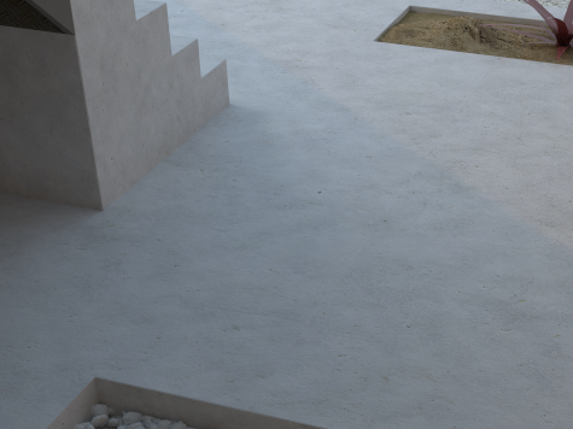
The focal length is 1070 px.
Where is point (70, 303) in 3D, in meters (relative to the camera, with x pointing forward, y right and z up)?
(3.04, -0.60, -0.25)

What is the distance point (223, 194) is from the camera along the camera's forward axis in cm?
359

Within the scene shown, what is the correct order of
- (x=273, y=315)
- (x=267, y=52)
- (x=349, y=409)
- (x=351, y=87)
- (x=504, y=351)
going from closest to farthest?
(x=349, y=409) → (x=504, y=351) → (x=273, y=315) → (x=351, y=87) → (x=267, y=52)

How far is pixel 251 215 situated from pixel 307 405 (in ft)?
3.29

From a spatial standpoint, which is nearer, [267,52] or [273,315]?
[273,315]

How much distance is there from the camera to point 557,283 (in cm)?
302

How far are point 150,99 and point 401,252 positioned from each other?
1058mm

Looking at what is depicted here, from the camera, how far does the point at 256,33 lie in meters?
4.99

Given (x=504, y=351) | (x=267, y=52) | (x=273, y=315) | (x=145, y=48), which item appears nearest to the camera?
(x=504, y=351)

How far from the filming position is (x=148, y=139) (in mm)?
3725

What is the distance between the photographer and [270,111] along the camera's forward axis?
13.8 ft

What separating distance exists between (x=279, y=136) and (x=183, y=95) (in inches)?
14.6

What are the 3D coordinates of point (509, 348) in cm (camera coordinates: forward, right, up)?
(275, 59, -35)

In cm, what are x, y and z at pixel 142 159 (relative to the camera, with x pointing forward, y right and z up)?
(371, -48, 18)

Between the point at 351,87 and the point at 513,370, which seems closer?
the point at 513,370

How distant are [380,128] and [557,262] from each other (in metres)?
1.11

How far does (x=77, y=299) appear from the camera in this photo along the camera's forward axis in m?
3.05

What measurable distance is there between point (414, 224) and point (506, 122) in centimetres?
89

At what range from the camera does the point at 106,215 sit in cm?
349

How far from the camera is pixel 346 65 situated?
4602 millimetres

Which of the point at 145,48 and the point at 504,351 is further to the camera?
the point at 145,48

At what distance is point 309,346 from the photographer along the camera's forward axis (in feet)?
9.19

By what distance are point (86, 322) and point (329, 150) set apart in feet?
4.16
